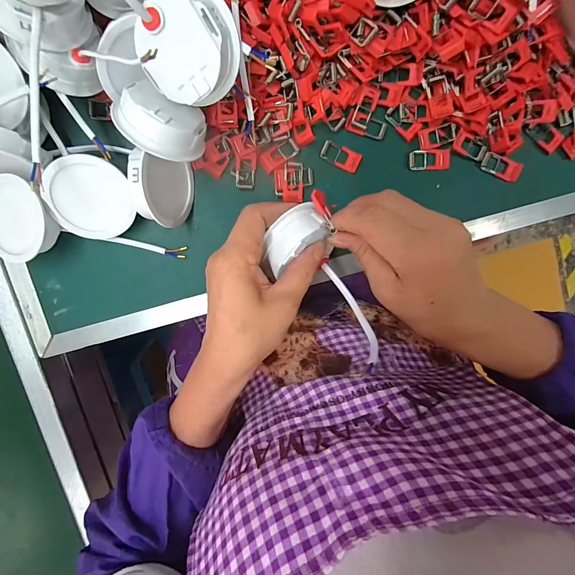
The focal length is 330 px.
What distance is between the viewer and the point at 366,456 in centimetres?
19.7

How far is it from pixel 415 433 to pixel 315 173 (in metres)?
0.23

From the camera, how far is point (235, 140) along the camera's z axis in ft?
0.93

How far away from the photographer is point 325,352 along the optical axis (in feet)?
1.03

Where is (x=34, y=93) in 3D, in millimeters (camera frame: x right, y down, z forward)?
(-172, -131, 203)

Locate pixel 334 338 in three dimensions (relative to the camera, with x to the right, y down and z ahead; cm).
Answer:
(4.2, 4.9, 32.6)

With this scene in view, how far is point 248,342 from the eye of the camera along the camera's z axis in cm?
21.7

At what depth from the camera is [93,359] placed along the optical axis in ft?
1.31

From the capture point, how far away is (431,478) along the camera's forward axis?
7.12 inches

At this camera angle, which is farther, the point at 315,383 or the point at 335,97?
the point at 335,97

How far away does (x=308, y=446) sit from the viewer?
0.21 metres

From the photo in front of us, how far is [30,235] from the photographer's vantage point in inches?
9.97

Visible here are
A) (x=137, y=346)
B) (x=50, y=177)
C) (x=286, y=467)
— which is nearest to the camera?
(x=286, y=467)

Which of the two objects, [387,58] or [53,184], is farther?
[387,58]

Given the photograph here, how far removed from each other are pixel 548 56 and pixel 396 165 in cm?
13.6

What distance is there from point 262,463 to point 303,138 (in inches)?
10.32

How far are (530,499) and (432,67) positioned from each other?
318 mm

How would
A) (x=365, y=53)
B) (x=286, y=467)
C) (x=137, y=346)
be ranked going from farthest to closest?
(x=137, y=346) → (x=365, y=53) → (x=286, y=467)

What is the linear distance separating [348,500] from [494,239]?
3.883ft

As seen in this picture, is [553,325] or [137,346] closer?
[553,325]

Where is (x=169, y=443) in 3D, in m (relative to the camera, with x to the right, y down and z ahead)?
(-0.086, 0.110, 0.228)

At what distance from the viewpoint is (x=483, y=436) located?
208mm

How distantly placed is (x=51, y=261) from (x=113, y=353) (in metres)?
0.35
